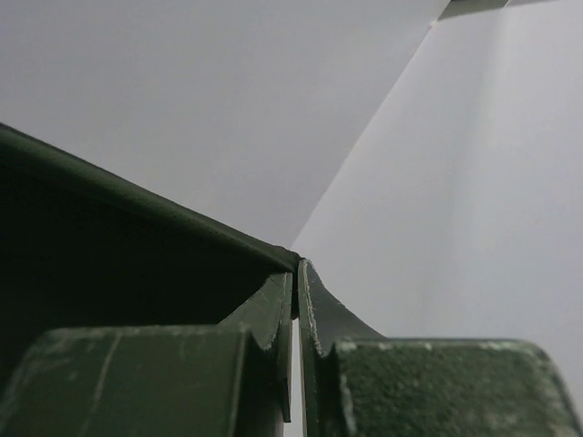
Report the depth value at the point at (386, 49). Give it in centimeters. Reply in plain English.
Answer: It's 61.7 cm away.
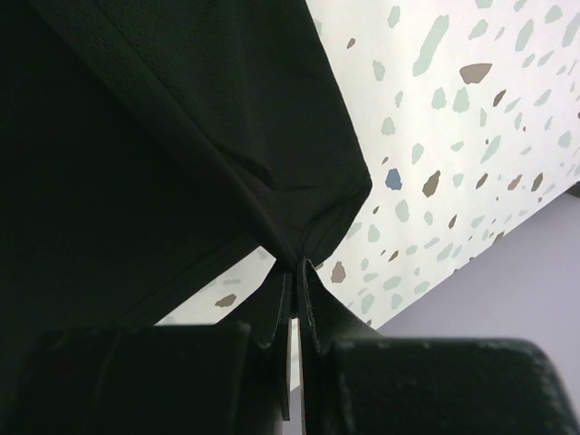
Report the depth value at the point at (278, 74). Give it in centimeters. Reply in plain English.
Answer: It's 15.3 cm away.
